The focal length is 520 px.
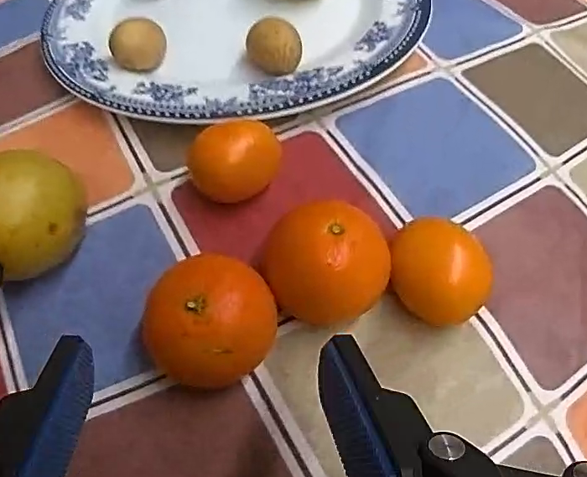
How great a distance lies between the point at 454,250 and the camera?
15.5cm

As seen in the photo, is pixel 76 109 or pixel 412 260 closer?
pixel 412 260

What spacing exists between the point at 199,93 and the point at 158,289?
0.103 m

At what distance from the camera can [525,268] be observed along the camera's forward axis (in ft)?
0.594

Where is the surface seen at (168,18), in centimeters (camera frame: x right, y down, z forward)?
(-6.6, -12.1, 26.0)

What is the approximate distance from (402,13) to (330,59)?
0.052 meters

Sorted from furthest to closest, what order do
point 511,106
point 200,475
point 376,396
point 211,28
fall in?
point 211,28
point 511,106
point 200,475
point 376,396

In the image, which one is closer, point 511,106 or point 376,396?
point 376,396

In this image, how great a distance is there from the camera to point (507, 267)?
0.596 feet

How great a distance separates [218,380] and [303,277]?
39 mm

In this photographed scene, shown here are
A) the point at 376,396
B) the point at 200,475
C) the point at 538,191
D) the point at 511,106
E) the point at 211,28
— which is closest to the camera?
the point at 376,396

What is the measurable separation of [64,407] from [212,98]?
6.14 inches

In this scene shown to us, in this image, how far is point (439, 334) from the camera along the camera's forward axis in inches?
6.62

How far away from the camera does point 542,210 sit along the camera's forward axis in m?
0.195

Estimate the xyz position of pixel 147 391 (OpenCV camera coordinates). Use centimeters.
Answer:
(-4.6, 5.0, 15.8)

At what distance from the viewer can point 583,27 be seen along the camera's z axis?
0.265m

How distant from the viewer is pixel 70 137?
218 mm

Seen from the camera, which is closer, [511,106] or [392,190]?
[392,190]

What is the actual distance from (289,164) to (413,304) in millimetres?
79

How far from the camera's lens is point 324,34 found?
9.74 inches

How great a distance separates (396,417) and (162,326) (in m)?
0.076

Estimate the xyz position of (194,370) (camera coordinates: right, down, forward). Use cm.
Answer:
(-2.7, 3.8, 14.1)

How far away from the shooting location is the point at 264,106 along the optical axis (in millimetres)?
207
